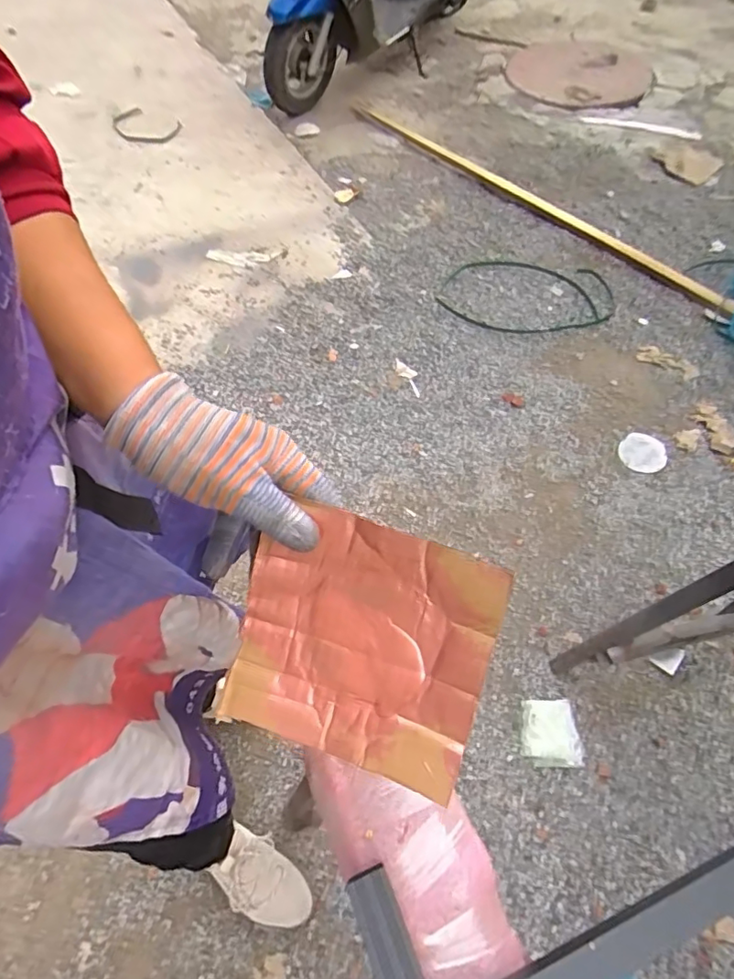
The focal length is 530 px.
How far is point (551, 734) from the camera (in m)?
1.03
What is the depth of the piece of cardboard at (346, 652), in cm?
33.1
